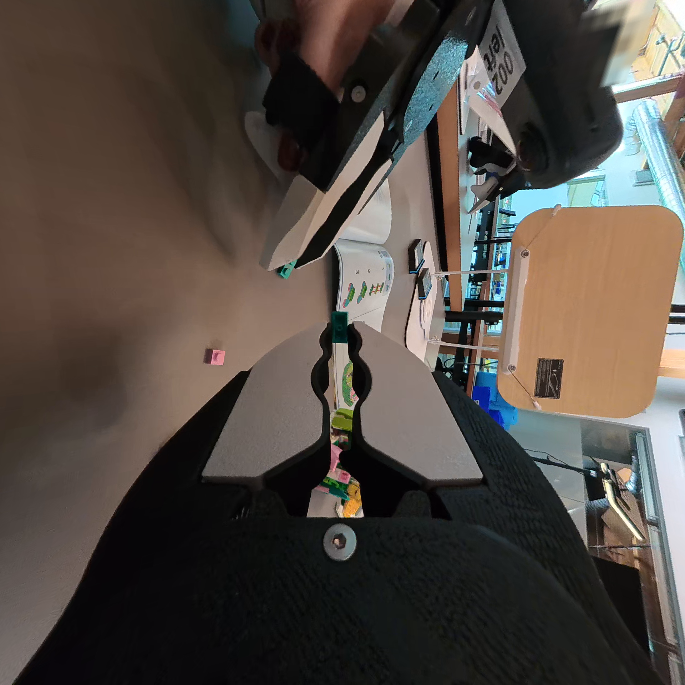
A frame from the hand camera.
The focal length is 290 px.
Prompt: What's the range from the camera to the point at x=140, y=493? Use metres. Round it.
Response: 0.06 m.

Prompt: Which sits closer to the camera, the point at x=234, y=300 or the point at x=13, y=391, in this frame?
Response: The point at x=13, y=391.

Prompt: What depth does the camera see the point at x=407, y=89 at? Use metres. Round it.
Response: 0.12 m.

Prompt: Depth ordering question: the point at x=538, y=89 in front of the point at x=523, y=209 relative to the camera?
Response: Yep.

